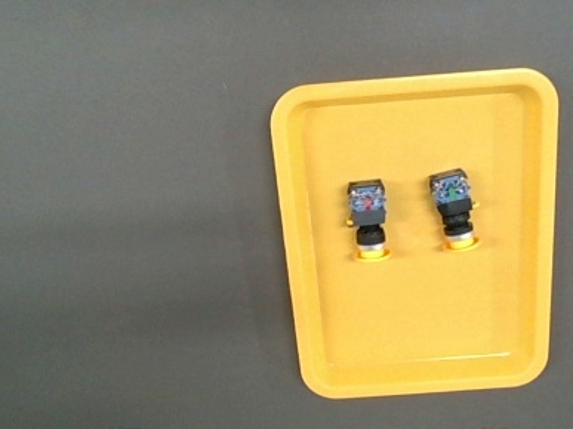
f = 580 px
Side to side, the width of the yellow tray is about 26.6 centimeters.
